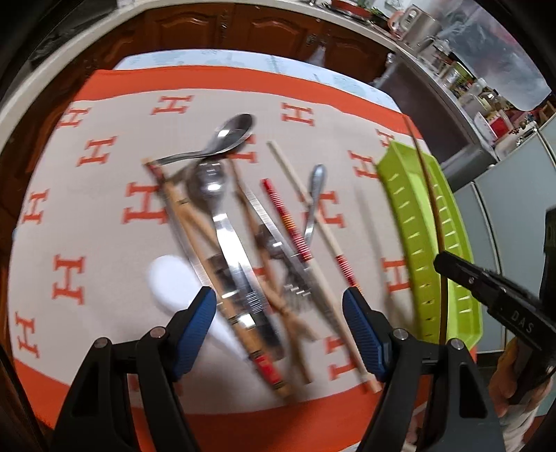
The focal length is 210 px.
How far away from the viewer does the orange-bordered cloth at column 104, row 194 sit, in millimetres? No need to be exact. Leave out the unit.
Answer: 163
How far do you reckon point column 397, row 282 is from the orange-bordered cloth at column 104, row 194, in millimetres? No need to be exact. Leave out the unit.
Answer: 339
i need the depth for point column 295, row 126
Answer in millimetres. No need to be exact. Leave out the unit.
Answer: 260
